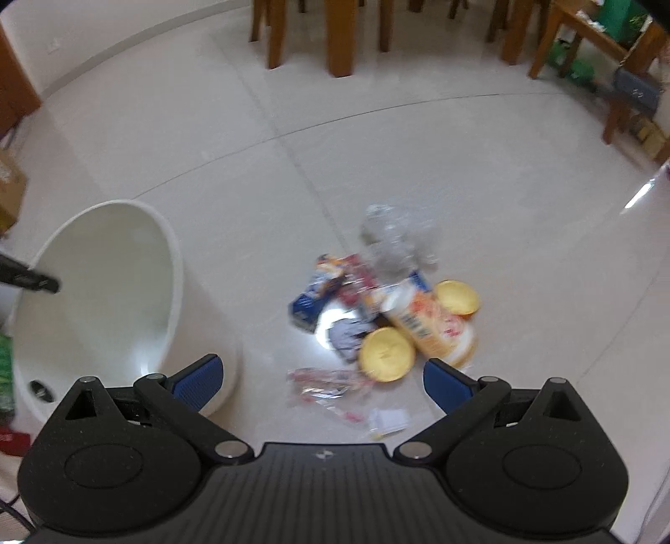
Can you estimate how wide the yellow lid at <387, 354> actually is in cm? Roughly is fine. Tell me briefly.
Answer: Somewhere near 8 cm.
